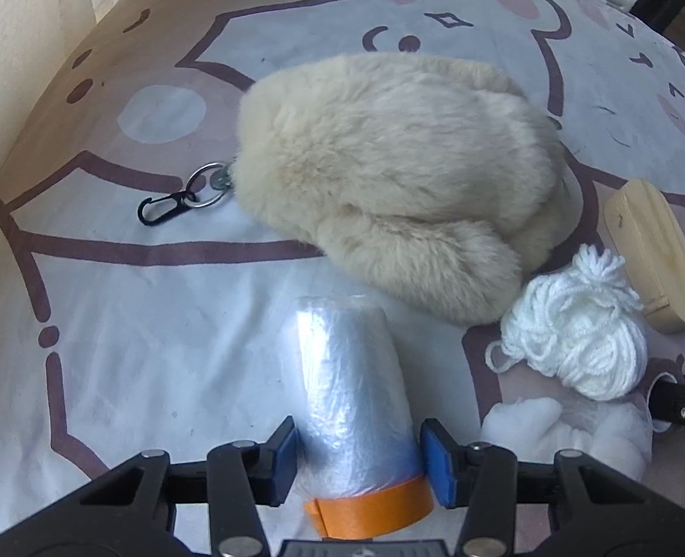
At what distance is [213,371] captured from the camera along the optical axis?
17.3 centimetres

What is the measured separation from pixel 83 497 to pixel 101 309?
137mm

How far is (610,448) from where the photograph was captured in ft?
0.405

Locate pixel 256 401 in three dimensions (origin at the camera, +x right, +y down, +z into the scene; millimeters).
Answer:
(-37, 52, 169)

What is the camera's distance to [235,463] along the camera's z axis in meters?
0.089

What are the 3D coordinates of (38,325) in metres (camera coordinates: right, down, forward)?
(-0.165, 0.019, 0.179)

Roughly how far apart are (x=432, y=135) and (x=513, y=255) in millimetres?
55

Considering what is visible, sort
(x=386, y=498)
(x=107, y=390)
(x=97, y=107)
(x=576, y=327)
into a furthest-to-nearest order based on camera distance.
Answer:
1. (x=97, y=107)
2. (x=107, y=390)
3. (x=576, y=327)
4. (x=386, y=498)

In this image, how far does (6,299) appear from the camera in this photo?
0.185 meters

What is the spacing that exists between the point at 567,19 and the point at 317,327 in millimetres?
381

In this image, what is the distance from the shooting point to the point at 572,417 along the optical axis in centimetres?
14.0

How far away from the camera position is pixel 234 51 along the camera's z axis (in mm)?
247

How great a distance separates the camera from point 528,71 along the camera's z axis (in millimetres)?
256

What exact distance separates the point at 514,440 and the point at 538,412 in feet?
0.048

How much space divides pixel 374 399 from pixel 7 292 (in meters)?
0.220

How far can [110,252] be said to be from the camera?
7.60 inches

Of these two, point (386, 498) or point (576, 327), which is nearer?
point (386, 498)

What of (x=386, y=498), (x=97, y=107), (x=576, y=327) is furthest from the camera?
(x=97, y=107)

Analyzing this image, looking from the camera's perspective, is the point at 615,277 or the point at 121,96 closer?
the point at 615,277

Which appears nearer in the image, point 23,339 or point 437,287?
point 437,287

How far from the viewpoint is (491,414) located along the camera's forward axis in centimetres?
15.2

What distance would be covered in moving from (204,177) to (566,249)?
0.197m

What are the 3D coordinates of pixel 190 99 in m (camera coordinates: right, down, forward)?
(-0.094, -0.113, 0.229)
